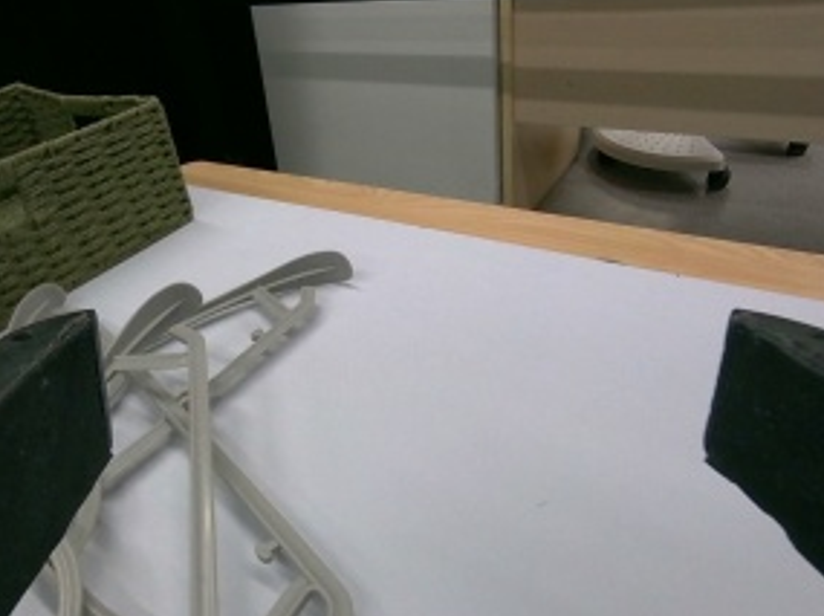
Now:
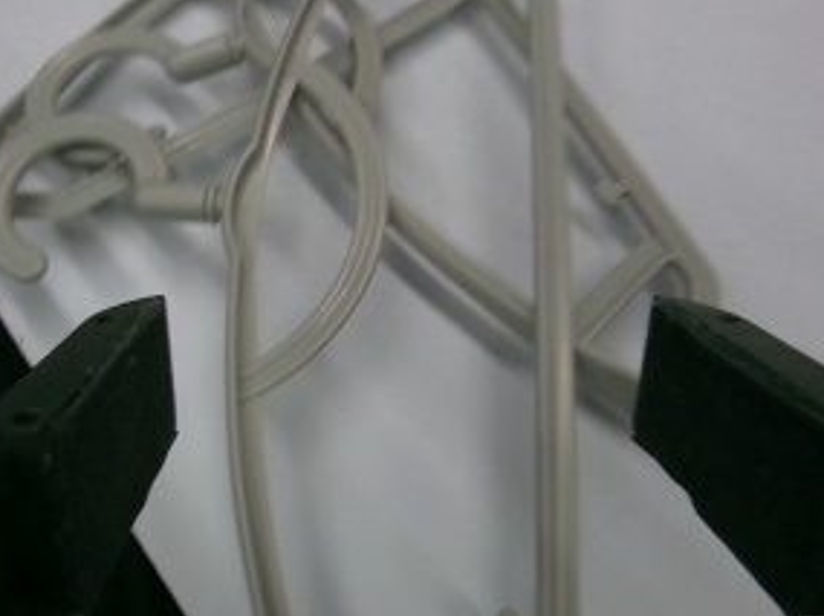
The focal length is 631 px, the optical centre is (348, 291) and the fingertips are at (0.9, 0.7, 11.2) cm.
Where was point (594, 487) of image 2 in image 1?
out of view
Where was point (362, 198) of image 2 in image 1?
[62, 599]
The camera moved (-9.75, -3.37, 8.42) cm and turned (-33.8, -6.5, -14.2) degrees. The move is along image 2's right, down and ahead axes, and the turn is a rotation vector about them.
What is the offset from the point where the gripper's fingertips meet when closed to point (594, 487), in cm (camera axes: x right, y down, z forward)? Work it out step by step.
Same point in image 1: out of view, so can't triangulate
Estimated depth: about 18.5 cm
Right of the camera = (x - centre x) * depth / focal length = (594 - 348) * 18.5 / 631 = 7.2 cm
Down from the camera = (y - centre y) * depth / focal length = (487 - 291) * 18.5 / 631 = 5.7 cm
From the fingertips = (right, down, depth) - fingertips = (7.2, 5.7, 18.5) - (0.9, 0.7, 11.2) = (6.3, 5.0, 7.3) cm
Between the fingers? no
